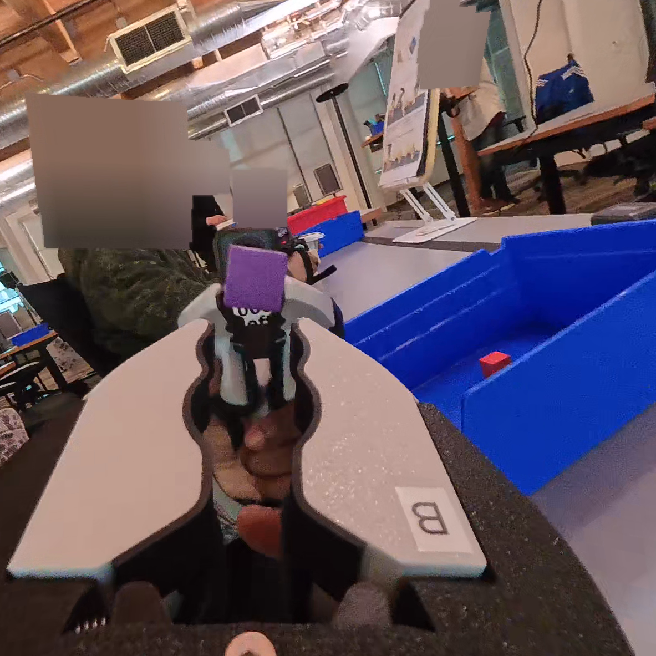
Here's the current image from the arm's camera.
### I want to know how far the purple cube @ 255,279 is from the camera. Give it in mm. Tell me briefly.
From where the picture was taken, the purple cube @ 255,279 is about 154 mm away.

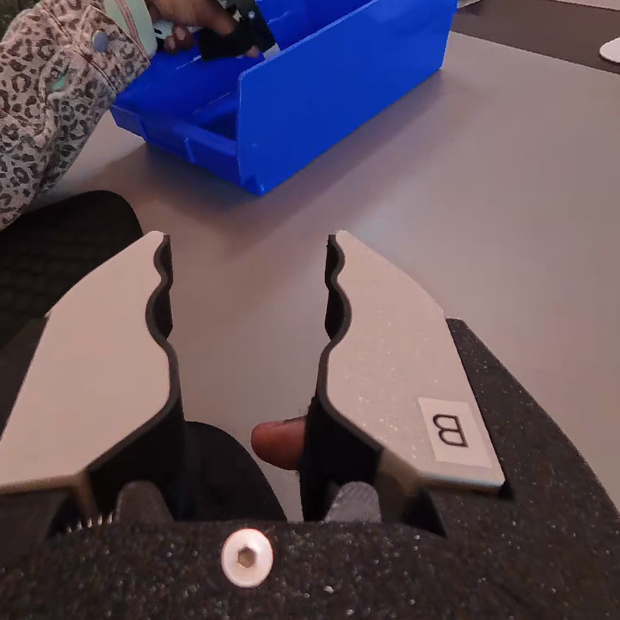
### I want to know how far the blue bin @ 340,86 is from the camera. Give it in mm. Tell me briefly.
From where the picture was taken, the blue bin @ 340,86 is about 327 mm away.

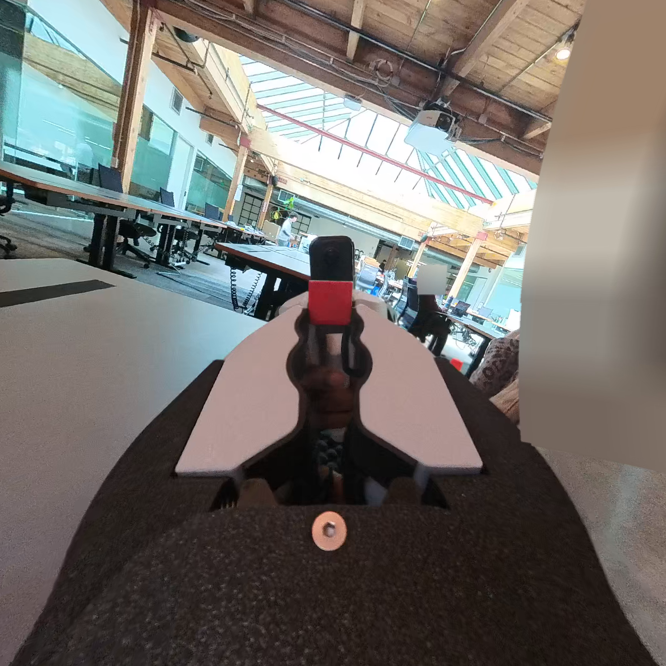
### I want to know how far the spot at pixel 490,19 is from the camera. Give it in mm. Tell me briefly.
From where the picture was taken, the spot at pixel 490,19 is about 2599 mm away.

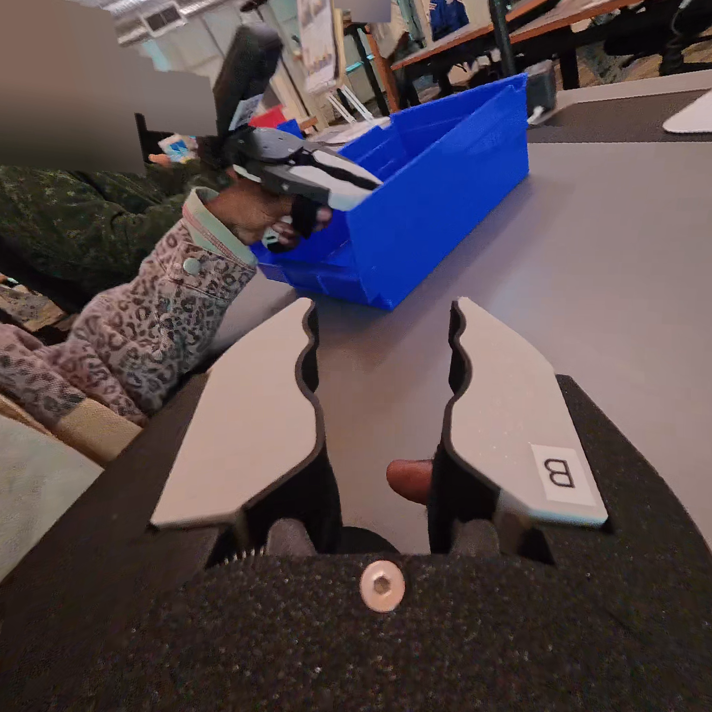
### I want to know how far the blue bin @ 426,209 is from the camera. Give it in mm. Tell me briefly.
From where the picture was taken, the blue bin @ 426,209 is about 322 mm away.

